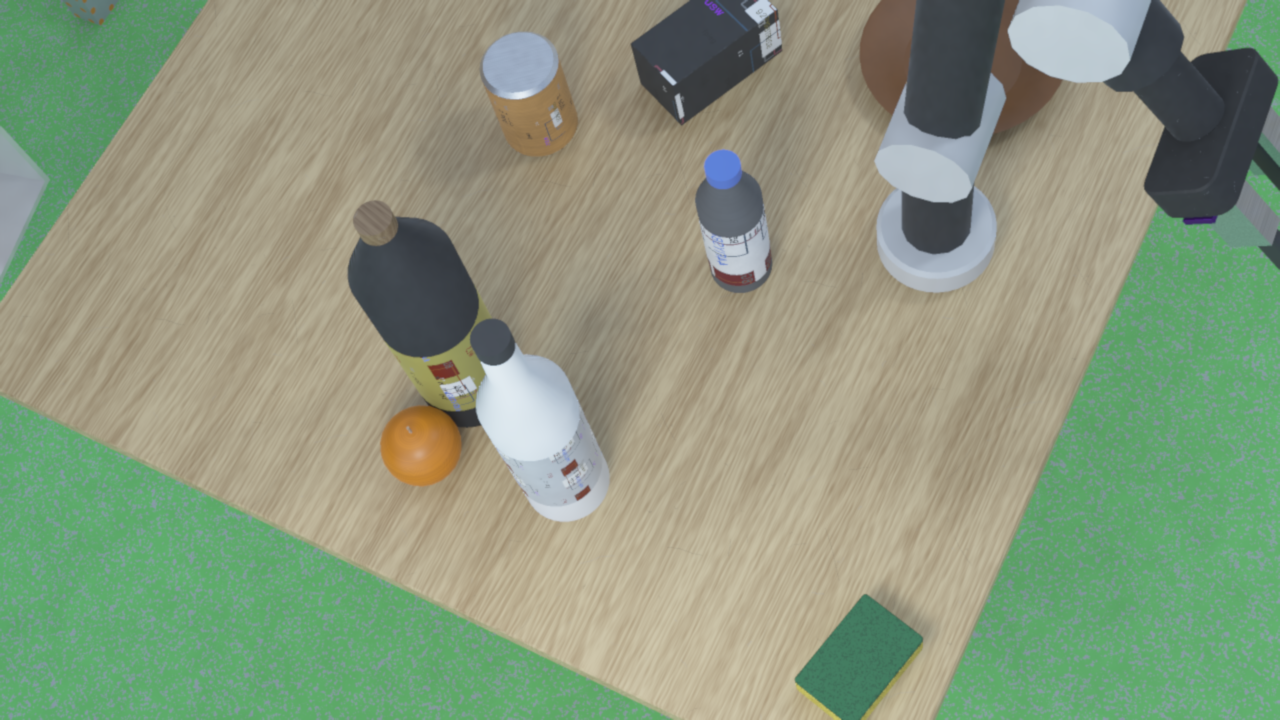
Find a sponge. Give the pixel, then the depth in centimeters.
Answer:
[859,661], 130.7 centimeters

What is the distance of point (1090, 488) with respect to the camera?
83.17 inches

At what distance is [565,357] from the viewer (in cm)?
149.1

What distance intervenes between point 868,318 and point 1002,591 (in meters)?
0.740

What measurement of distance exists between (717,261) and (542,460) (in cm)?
27.1

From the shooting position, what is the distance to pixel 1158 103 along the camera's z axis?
1.125 meters

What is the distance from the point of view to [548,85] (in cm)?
148.9

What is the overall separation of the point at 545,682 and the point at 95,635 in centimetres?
63.2

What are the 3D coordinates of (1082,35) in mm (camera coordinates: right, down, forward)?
(284, -208, 1050)

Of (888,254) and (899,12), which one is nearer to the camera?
(888,254)

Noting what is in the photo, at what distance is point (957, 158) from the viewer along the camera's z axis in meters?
1.264

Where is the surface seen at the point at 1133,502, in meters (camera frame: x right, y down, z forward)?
(0.633, 0.183, 2.097)

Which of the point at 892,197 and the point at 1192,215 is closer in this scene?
the point at 1192,215

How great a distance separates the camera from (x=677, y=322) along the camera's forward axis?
1489mm

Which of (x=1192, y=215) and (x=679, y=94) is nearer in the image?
(x=1192, y=215)

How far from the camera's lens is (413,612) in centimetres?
217.6

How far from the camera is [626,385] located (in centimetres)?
147.1

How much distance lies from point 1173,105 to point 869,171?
1.407 feet
